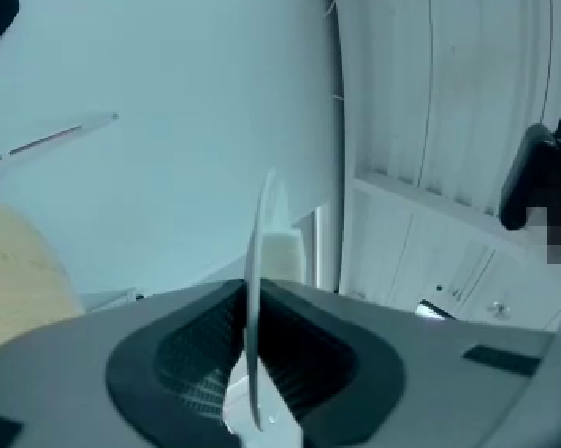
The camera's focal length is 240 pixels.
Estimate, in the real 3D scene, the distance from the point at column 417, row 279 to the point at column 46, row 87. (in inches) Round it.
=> Somewhere around 120 in.
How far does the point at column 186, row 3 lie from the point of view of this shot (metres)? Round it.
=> About 0.80 m from the camera.
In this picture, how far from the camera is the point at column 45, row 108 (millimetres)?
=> Around 653 mm.
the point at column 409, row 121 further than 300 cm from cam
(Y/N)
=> N
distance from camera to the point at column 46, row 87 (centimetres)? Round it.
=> Approximately 62 cm.
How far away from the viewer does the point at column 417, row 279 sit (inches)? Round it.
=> The depth is 89 in.
